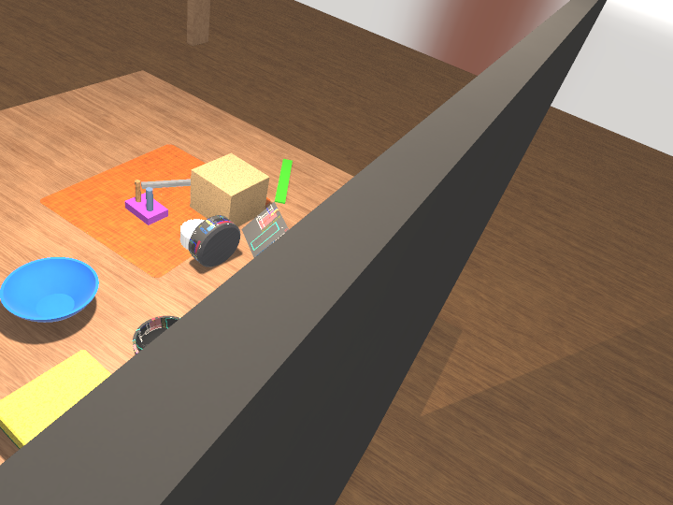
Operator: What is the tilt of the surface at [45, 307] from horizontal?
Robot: approx. 0 degrees
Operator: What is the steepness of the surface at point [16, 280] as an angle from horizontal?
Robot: approx. 59 degrees
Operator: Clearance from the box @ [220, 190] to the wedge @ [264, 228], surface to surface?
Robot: approx. 0.7 centimeters
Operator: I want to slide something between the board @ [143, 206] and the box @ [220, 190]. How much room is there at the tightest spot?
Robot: approx. 4.8 centimeters
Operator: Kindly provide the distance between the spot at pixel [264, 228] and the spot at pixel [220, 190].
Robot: approx. 10.2 centimeters
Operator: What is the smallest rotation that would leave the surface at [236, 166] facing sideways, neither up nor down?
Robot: approx. 90 degrees
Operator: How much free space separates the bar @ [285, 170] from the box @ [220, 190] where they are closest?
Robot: approx. 4.3 centimeters
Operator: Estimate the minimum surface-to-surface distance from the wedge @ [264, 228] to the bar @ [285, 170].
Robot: approx. 8.1 centimeters
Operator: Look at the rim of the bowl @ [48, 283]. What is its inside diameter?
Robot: approx. 11.1 centimeters
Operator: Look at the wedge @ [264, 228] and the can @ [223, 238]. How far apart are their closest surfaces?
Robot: approx. 3.7 centimeters
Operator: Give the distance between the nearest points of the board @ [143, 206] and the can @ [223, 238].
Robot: approx. 11.6 centimeters
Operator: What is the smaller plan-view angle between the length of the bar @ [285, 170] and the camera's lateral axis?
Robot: approx. 89 degrees
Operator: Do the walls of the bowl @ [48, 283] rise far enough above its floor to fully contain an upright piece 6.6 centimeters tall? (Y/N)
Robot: N
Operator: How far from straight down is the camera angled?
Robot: approx. 50 degrees
